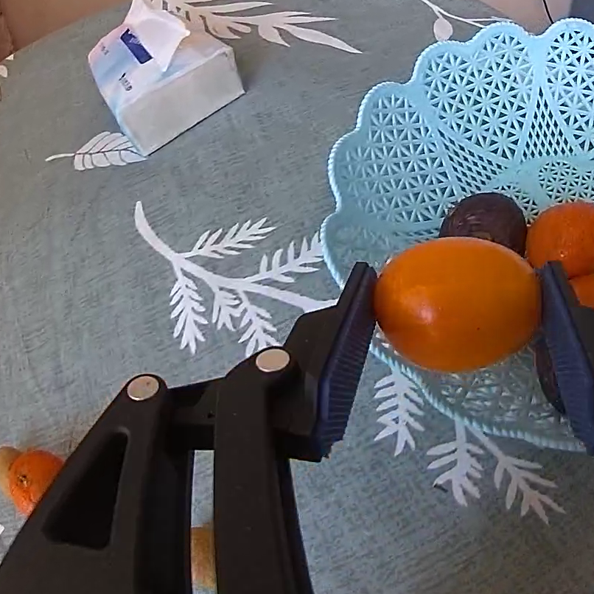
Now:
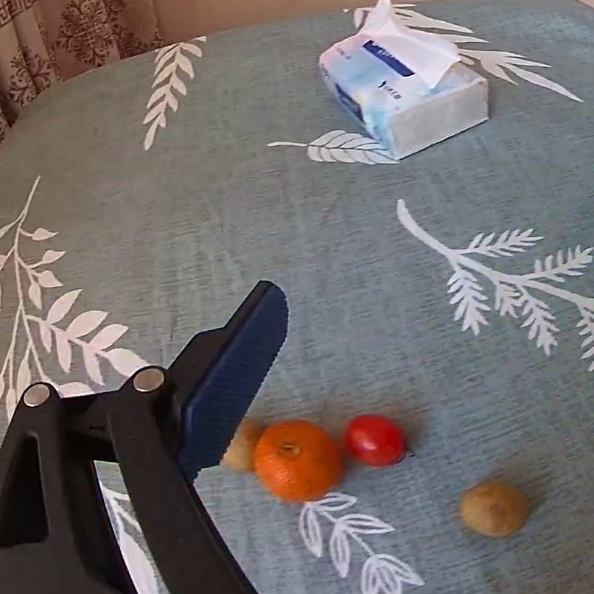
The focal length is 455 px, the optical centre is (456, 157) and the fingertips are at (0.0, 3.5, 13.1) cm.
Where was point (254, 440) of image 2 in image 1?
[9, 470]
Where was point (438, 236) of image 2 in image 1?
[167, 239]
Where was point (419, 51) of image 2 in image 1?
[163, 32]
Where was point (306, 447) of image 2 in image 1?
[34, 479]
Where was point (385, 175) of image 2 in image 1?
[132, 175]
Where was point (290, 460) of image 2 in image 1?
[24, 491]
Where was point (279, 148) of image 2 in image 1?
[54, 161]
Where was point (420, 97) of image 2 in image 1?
[152, 83]
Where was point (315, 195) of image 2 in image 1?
[71, 207]
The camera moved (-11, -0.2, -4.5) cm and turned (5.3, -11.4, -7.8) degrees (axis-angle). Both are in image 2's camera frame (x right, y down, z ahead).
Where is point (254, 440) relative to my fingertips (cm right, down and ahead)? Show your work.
Match in image 1: (9, 470)
Lens distortion: too large to triangulate
Estimated depth ≈ 16.2 cm
Right of the camera ≈ -9.2 cm
Down from the camera ≈ 12.8 cm
Offset = (right, down, depth) − fingertips = (-9.2, 12.8, 16.2) − (0.0, 3.5, 13.1) = (-9.2, 9.3, 3.1) cm
Between the fingers? no
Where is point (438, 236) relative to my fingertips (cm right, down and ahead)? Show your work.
Match in image 1: (167, 239)
Lens distortion: too large to triangulate
Estimated depth ≈ 28.2 cm
Right of the camera = (x − centre x) × depth ÷ focal length = (438 − 456) × 28.2 ÷ 455 = -1.1 cm
Down from the camera = (y − centre y) × depth ÷ focal length = (236 − 157) × 28.2 ÷ 455 = 4.9 cm
Offset = (right, down, depth) − fingertips = (-1.1, 4.9, 28.2) − (0.0, 3.5, 13.1) = (-1.1, 1.4, 15.1) cm
Between the fingers? no
